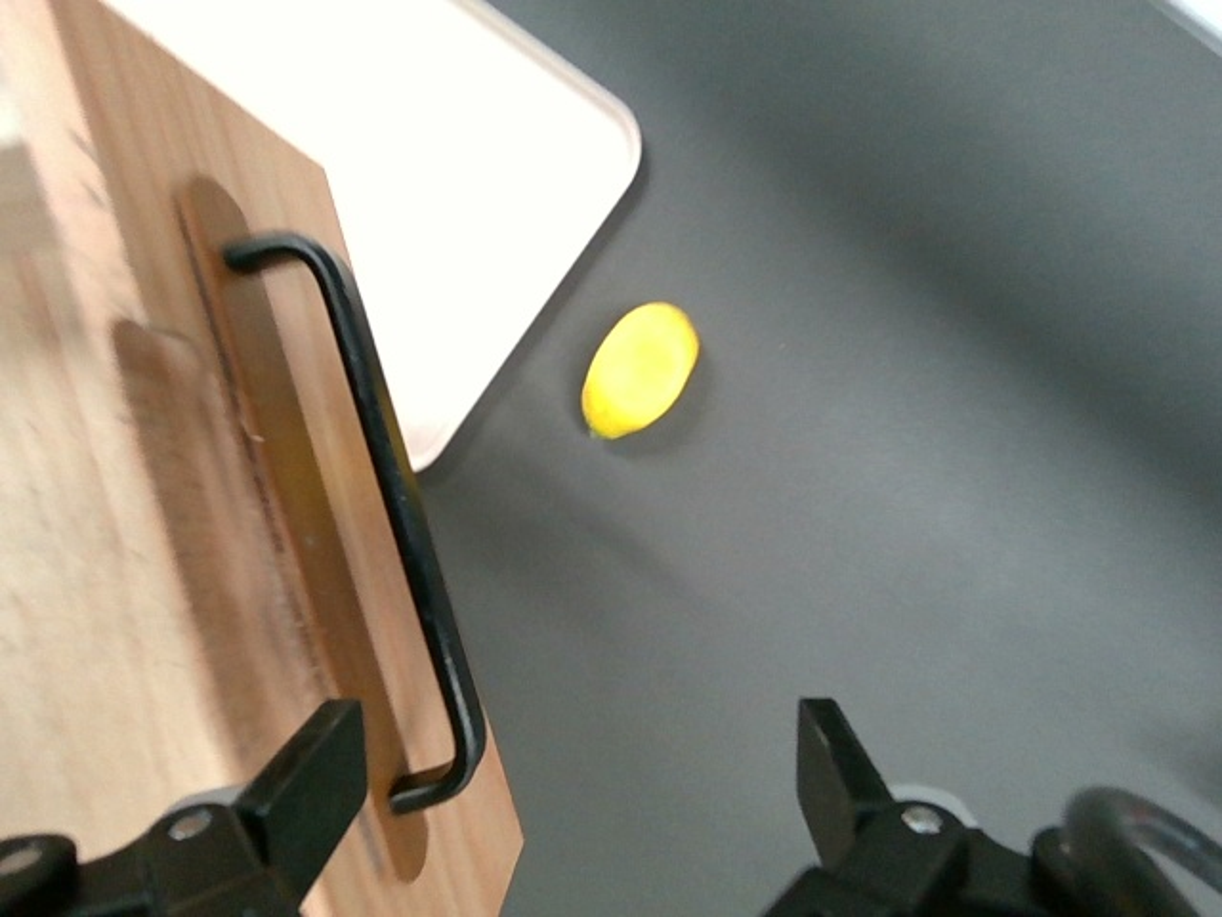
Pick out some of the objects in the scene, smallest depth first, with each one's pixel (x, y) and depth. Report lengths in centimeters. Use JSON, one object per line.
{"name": "yellow lemon", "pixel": [644, 363], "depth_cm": 41.6}
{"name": "white tray", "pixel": [470, 167], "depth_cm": 45.0}

